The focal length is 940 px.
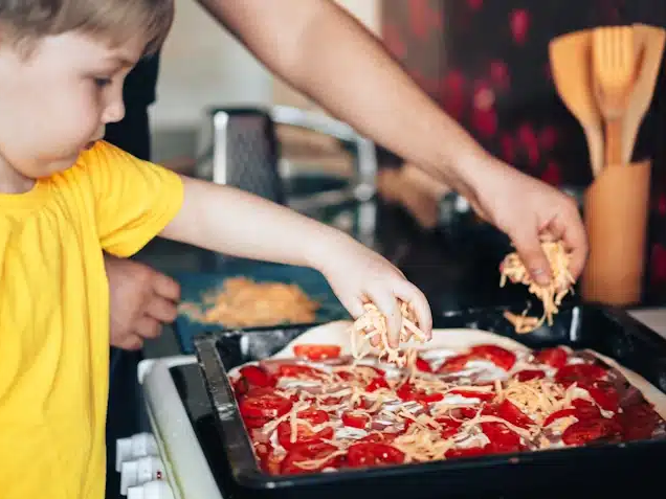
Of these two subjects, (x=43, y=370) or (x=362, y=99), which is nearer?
(x=43, y=370)

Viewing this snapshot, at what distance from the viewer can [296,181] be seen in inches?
112

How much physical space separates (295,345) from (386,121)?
35 cm

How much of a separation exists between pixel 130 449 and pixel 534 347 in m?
0.58

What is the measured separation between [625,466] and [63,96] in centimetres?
66

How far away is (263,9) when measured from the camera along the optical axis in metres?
1.38

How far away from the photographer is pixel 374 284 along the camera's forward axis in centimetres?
102

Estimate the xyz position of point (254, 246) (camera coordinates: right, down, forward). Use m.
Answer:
(-0.10, 0.00, 1.17)

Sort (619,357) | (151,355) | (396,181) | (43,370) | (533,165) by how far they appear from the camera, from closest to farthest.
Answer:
1. (43,370)
2. (619,357)
3. (151,355)
4. (533,165)
5. (396,181)

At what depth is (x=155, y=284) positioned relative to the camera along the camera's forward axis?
4.79ft

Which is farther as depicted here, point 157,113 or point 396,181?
point 157,113

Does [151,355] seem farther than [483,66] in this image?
No

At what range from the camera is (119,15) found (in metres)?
0.95

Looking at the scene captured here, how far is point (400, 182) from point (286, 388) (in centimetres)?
143

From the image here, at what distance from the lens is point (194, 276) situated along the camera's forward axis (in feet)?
6.21

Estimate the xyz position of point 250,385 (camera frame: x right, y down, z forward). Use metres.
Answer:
(-0.11, 0.17, 1.20)

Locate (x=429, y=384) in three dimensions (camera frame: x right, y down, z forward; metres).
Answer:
(0.12, 0.17, 1.20)

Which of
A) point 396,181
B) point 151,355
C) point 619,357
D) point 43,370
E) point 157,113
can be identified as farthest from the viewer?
point 157,113

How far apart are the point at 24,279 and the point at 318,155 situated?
212 cm

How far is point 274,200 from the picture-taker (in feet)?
6.60

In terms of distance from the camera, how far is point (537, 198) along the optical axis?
1.30 meters

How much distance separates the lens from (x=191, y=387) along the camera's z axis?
124cm

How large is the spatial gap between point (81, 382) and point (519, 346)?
622 millimetres
